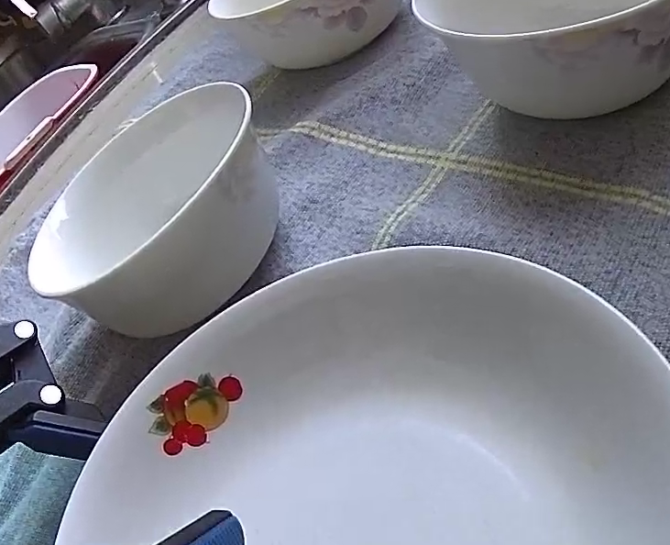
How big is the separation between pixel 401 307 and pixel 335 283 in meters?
0.02

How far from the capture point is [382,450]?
0.553 feet

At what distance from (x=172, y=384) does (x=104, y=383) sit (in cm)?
9.3

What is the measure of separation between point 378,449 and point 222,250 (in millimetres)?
96

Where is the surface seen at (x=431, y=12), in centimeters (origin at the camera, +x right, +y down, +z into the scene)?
(3.3, -9.9, 24.4)

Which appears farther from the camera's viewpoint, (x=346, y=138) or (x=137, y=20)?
(x=137, y=20)

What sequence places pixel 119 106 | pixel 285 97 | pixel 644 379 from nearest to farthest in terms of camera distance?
pixel 644 379, pixel 285 97, pixel 119 106

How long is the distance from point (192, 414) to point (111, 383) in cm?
9.2

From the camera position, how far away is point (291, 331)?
18.3cm

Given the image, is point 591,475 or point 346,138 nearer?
point 591,475

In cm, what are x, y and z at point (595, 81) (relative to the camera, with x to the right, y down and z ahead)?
(8.4, -6.6, 21.1)

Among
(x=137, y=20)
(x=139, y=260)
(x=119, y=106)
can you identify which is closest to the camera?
(x=139, y=260)

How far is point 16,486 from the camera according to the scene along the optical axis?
25.5 centimetres

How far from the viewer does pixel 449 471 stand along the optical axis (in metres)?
0.16

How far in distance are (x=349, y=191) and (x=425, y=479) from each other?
0.14 m

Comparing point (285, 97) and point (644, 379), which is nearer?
point (644, 379)

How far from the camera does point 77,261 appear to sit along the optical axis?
0.893 ft

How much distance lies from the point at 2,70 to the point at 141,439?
0.97 meters

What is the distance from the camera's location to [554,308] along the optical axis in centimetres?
14.2

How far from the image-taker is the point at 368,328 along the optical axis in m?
0.18

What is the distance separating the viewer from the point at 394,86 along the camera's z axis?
0.981 ft

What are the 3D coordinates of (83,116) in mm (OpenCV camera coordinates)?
(-197, -123, 497)

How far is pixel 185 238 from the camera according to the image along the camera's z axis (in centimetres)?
21.6
